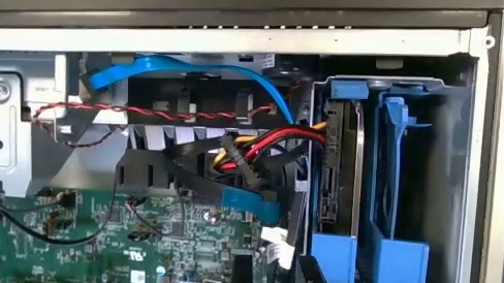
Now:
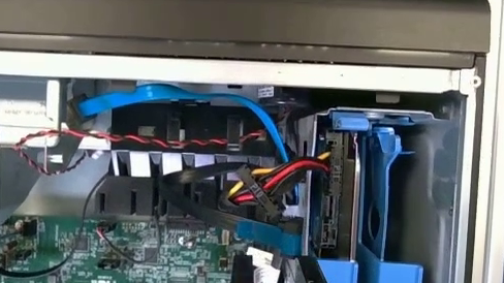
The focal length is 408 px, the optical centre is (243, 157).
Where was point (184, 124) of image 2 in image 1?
[194, 98]
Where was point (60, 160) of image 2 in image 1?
[69, 131]
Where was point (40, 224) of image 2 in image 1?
[79, 197]
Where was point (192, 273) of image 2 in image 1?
[217, 248]
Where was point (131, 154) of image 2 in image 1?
[146, 128]
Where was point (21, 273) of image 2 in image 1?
[62, 241]
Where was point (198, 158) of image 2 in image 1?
[210, 132]
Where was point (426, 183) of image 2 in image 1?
[443, 158]
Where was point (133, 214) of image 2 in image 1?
[151, 187]
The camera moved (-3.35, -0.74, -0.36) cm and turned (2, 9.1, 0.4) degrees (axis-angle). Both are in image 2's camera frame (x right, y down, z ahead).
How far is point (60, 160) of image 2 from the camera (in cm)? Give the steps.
Match in image 1: (69, 131)
Lens distortion: small
Corrected for the turn = (69, 131) rotated by (-2, -9.1, -0.4) degrees = (-14, 145)
Parallax in x = -14 - 60 = -74 px
Pixels from centre = -14 - 243 = -257 px
Depth = (focal length * move right - pixels from centre * move ahead) / parallax = (408 * (-3.35) - (-257) * (-0.36)) / (-74) = (-1366.8 - 92.52) / (-74) = -1459.32 / (-74) = 19.7 cm
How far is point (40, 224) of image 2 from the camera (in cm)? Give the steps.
Match in image 1: (79, 197)
Lens distortion: small
Corrected for the turn = (79, 197) rotated by (-2, -9.1, -0.4) degrees = (-3, 217)
Parallax in x = -3 - 40 = -43 px
Pixels from centre = -3 - 243 = -246 px
Depth = (focal length * move right - pixels from centre * move ahead) / parallax = (408 * (-3.35) - (-246) * (-0.36)) / (-43) = (-1366.8 - 88.56) / (-43) = -1455.36 / (-43) = 33.8 cm
